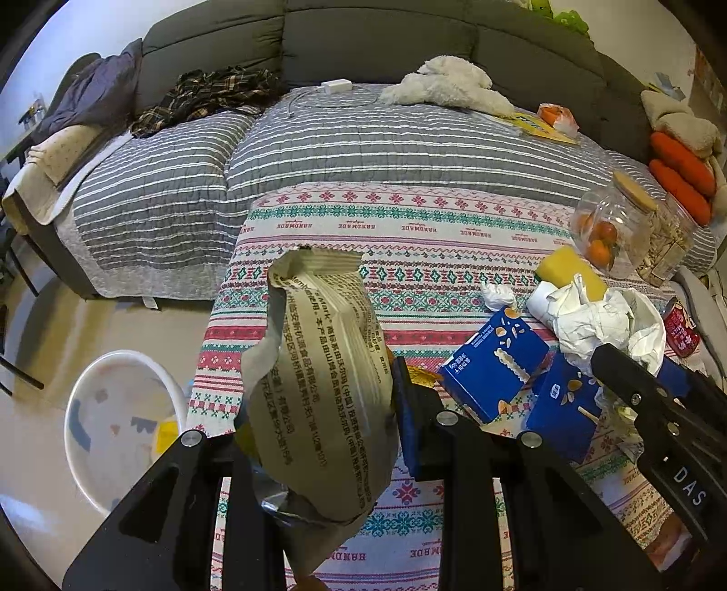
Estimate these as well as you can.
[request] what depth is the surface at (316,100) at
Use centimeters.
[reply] 50.0 cm.
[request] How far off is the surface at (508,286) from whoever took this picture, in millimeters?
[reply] 267 mm.
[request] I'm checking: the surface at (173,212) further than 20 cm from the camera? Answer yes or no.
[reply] Yes.
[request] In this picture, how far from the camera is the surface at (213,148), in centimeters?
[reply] 37.2 cm.
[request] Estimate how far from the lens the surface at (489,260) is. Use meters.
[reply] 0.289 m.
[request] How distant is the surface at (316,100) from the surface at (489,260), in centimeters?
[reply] 50.8 cm.
